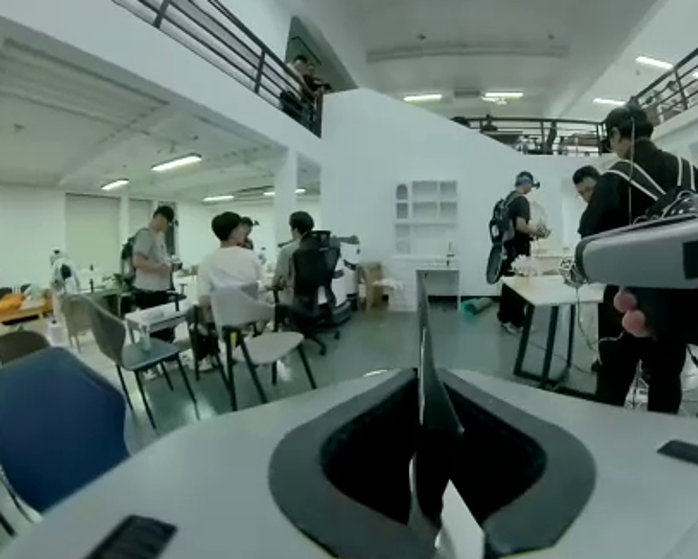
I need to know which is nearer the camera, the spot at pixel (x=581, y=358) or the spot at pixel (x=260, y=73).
the spot at pixel (x=581, y=358)

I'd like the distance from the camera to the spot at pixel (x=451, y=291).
4.19m

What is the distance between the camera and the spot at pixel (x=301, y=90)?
4.28m

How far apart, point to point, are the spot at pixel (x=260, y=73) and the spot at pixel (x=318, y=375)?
4.01m

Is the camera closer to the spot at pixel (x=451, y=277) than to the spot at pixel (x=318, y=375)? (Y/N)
N

